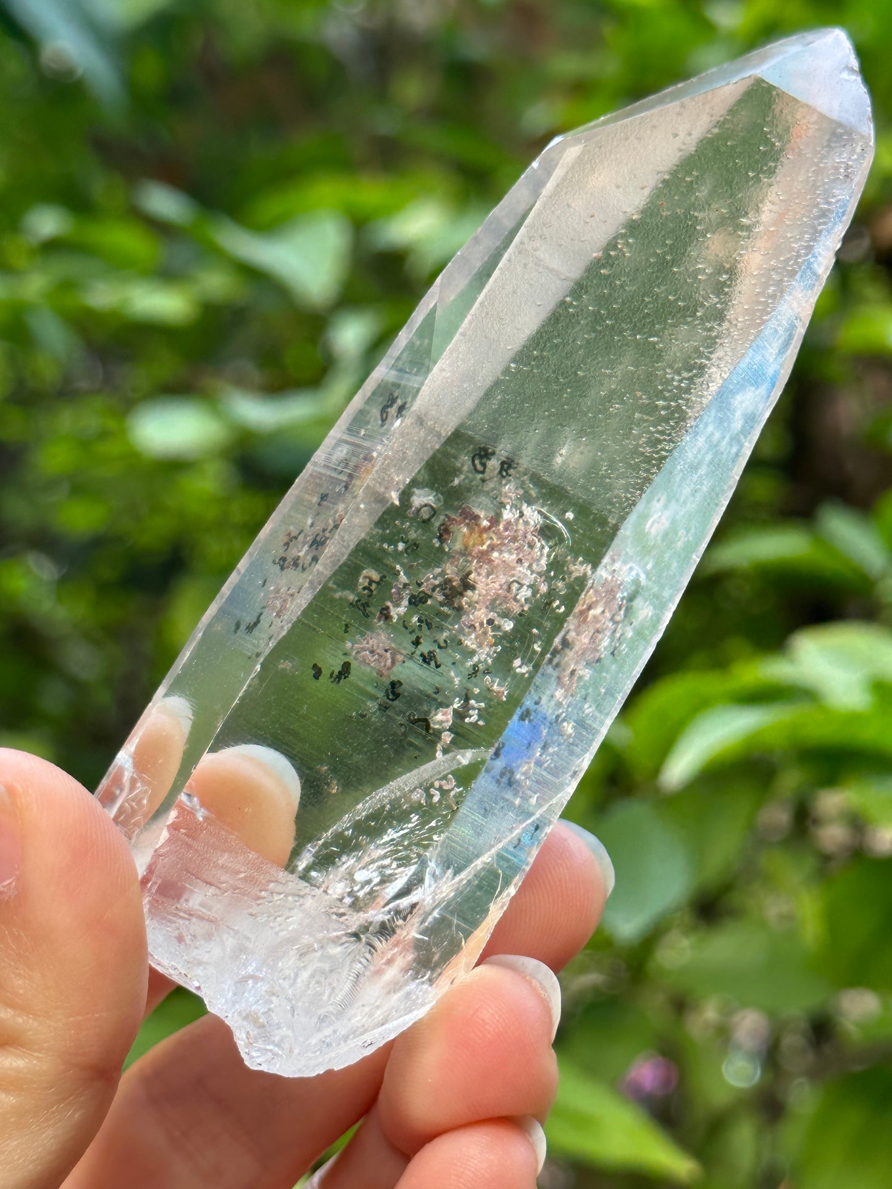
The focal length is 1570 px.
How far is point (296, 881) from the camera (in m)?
0.139
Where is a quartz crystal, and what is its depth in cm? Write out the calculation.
Location: (484, 558)
Endpoints: (213, 1007), (826, 30)
Size in the image = √((826 - 213)² + (1007 - 30)²) = 1153 px
Physical size ≈ 10.2 cm
Depth = focal length · physical size / size in the image = 1570 · 10.2 / 1153 = 13.9 cm
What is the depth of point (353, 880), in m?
0.139
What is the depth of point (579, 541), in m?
0.139
